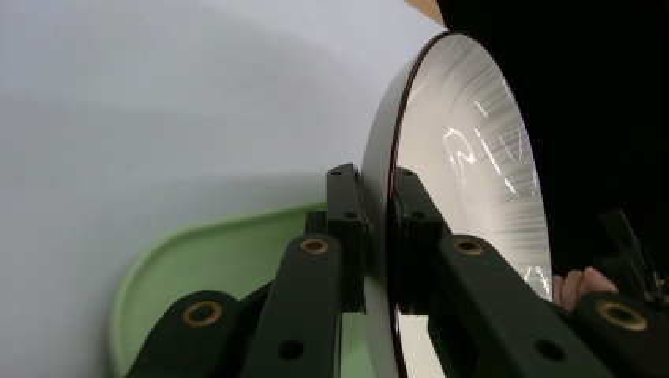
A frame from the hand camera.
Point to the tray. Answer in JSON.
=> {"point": [196, 266]}
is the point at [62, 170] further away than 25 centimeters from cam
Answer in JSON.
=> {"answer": false}
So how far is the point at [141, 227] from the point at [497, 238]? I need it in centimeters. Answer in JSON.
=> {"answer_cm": 18.4}
